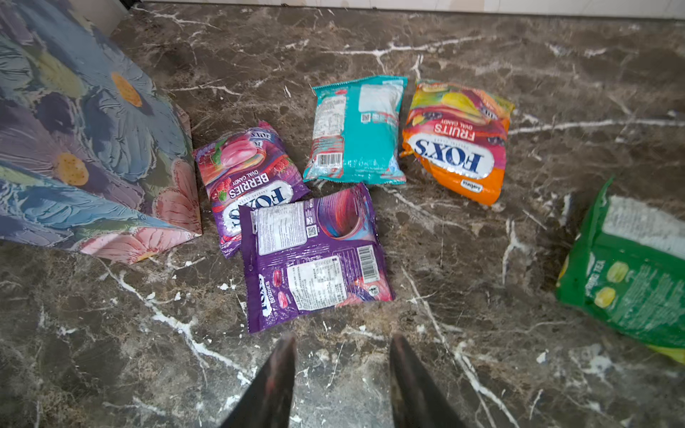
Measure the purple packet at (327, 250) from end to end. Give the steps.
Physical size ≈ 15.6 cm
Edge pixels: (244, 270), (378, 239)
Size in the image = √((378 - 244)² + (270 - 239)²) = 138 px
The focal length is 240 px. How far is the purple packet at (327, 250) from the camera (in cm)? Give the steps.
Depth = focal length · physical size / size in the image = 240 · 15.6 / 138 = 27.1 cm
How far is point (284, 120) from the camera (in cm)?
37.8
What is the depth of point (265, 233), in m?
0.283
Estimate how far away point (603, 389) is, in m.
0.216
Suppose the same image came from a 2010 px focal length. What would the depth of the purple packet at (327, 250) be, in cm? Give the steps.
Depth = focal length · physical size / size in the image = 2010 · 15.6 / 138 = 227.2 cm
